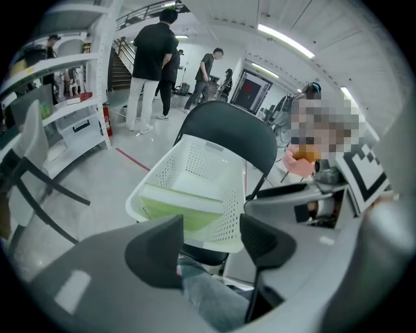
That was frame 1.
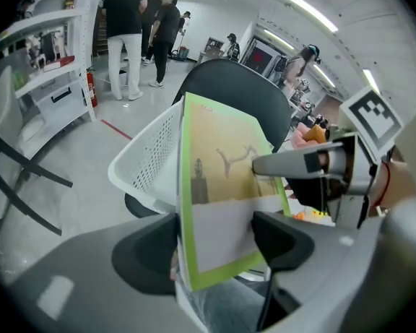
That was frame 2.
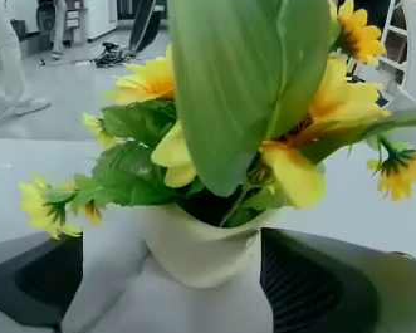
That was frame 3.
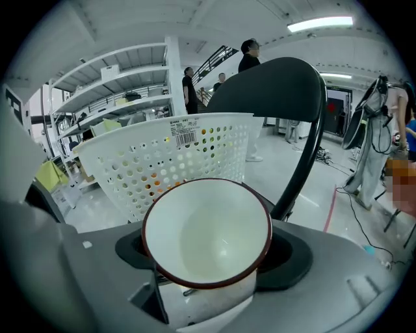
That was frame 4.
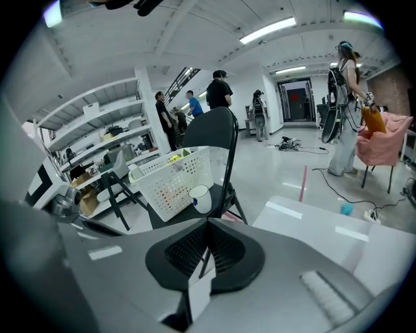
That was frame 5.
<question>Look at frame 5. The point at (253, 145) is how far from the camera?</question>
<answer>252.1 centimetres.</answer>
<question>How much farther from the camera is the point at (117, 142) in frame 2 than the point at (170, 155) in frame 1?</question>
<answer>52.3 centimetres.</answer>
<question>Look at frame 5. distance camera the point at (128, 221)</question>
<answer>94.6 centimetres.</answer>
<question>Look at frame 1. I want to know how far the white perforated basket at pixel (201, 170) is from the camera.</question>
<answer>48.6 centimetres.</answer>
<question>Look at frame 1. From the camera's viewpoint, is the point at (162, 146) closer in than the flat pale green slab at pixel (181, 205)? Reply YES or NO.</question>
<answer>NO.</answer>
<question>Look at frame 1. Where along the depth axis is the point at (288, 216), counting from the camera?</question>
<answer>7.7 centimetres.</answer>
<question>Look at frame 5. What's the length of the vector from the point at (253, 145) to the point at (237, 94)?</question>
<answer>277.3 centimetres.</answer>
